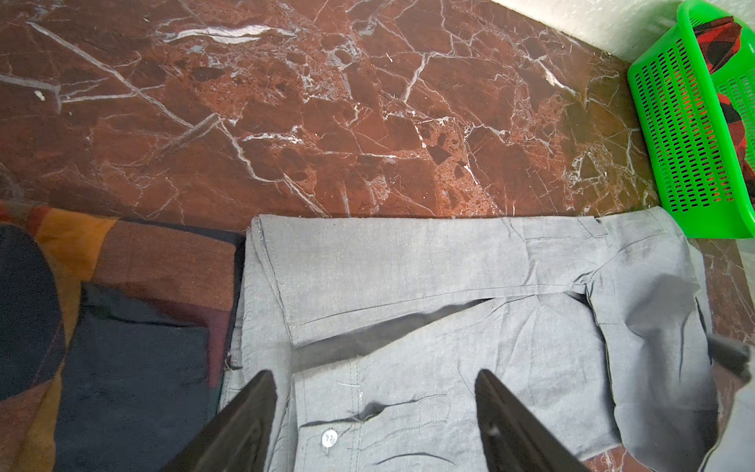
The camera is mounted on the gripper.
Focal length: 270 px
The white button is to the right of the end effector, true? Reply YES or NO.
NO
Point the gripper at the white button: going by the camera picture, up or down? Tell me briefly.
Pointing the TCP at the white button means moving it in the image down.
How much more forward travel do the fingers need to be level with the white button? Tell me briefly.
The gripper's remaining advance to be level with the white button is 0.057 m.
